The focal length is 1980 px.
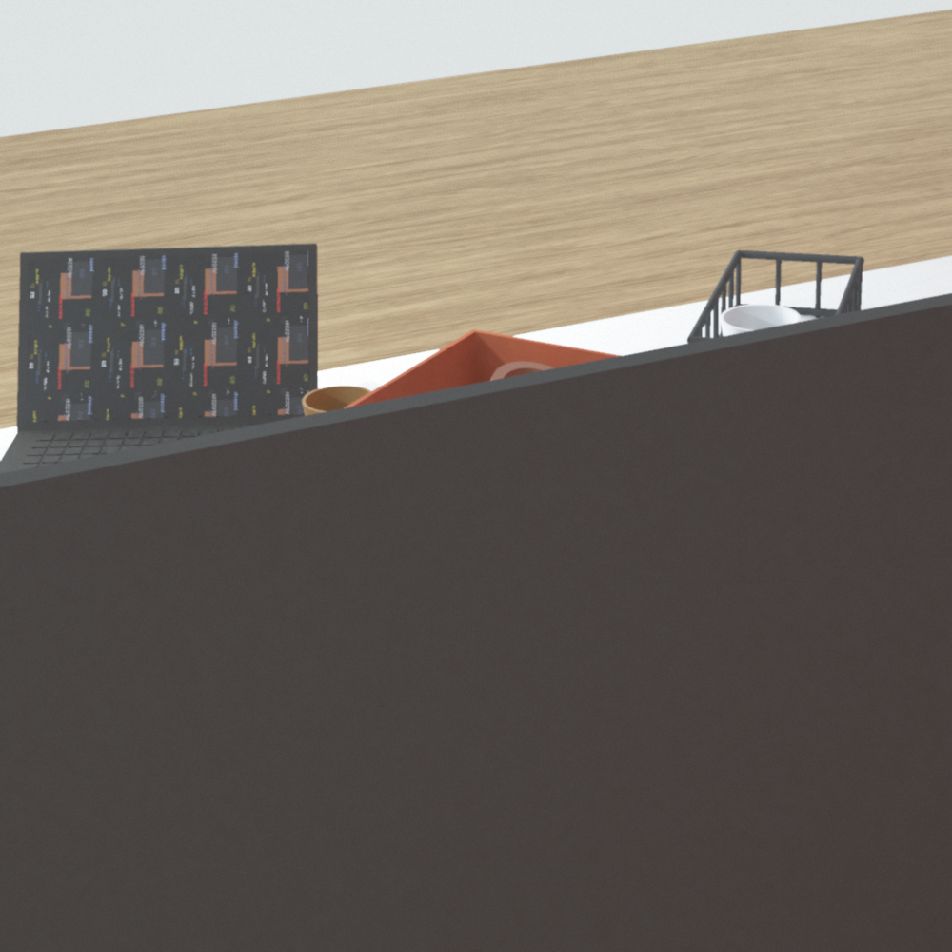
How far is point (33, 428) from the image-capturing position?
81.65 inches

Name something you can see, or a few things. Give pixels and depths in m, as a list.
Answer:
- laptop [159,346]: 2.083 m

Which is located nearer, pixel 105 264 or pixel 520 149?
pixel 105 264

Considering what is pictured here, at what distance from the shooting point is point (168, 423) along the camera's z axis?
6.788 feet

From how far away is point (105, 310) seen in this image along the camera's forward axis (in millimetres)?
2092

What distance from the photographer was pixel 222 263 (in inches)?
82.49

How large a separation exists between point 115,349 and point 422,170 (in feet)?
11.749

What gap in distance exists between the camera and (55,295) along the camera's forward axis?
2.097 metres

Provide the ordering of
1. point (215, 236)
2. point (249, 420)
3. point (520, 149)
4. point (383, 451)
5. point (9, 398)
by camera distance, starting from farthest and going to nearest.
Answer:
point (520, 149) → point (215, 236) → point (9, 398) → point (249, 420) → point (383, 451)

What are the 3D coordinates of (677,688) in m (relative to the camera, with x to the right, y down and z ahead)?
(0.146, 0.154, 1.437)

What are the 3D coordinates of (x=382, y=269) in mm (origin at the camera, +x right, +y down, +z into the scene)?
(-227, -500, 4802)

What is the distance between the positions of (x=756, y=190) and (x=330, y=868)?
412.1 cm

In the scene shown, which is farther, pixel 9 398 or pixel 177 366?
pixel 9 398

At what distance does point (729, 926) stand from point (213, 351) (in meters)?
0.861

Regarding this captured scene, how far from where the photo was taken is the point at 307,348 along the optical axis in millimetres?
2076

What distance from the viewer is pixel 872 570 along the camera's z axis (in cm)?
146.6

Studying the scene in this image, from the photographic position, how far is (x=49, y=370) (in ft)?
6.835

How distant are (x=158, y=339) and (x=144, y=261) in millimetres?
87
